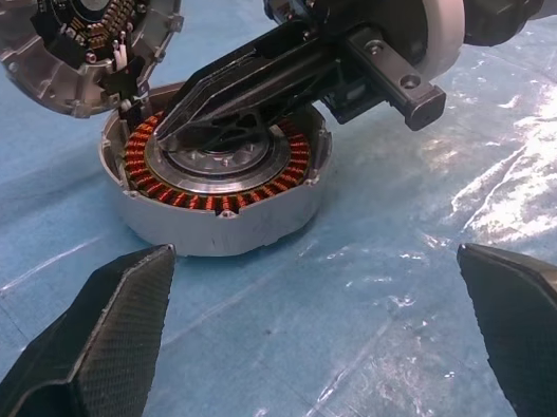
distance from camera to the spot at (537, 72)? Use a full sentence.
In camera coordinates, the spot at (537, 72) has a depth of 0.299 meters.

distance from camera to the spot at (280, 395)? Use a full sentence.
In camera coordinates, the spot at (280, 395) has a depth of 0.126 meters.

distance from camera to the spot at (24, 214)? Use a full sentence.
In camera coordinates, the spot at (24, 214) has a depth of 0.172 meters.

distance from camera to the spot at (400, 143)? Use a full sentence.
In camera coordinates, the spot at (400, 143) has a depth of 0.223 meters.

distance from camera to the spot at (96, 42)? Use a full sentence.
In camera coordinates, the spot at (96, 42) has a depth of 0.159 meters.

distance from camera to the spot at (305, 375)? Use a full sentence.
In camera coordinates, the spot at (305, 375) has a depth of 0.131 meters.

